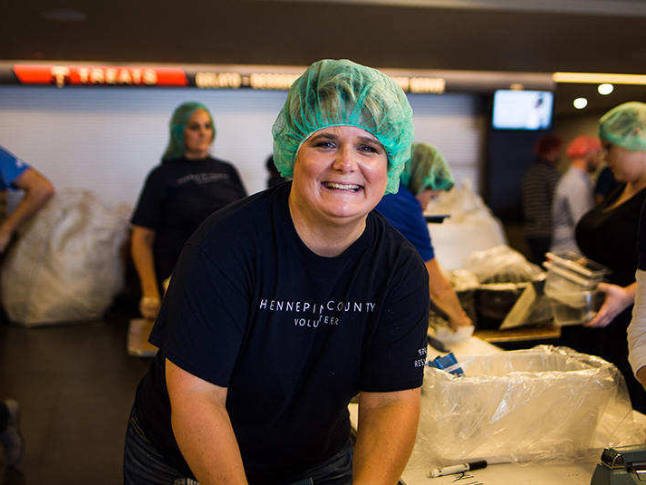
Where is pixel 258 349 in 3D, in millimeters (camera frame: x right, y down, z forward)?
(-119, 198, 1045)

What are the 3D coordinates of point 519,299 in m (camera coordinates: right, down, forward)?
(0.84, 0.25, 2.47)

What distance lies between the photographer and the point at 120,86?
522 centimetres

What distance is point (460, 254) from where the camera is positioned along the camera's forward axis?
4.81 meters

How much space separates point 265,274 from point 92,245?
13.9 ft

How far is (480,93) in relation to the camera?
230 inches

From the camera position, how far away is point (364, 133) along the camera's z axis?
106 centimetres

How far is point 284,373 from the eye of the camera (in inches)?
41.7

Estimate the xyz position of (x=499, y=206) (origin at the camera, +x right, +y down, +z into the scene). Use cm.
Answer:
(181, -37, 590)

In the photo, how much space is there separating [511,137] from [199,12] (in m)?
3.45

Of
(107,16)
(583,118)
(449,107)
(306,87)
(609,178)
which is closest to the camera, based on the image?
(306,87)

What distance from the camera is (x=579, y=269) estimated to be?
2371 millimetres

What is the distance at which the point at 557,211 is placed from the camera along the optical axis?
15.3 feet

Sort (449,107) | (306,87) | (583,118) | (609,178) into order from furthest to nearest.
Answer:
(583,118)
(449,107)
(609,178)
(306,87)

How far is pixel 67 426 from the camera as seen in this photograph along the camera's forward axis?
2.93 metres

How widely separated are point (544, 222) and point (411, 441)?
423 cm

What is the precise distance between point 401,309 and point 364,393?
7.5 inches

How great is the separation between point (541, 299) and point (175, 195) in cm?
176

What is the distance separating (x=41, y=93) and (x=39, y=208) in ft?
9.80

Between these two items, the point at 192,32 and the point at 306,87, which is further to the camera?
the point at 192,32

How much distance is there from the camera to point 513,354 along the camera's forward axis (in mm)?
1582

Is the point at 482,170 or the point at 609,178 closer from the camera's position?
the point at 609,178
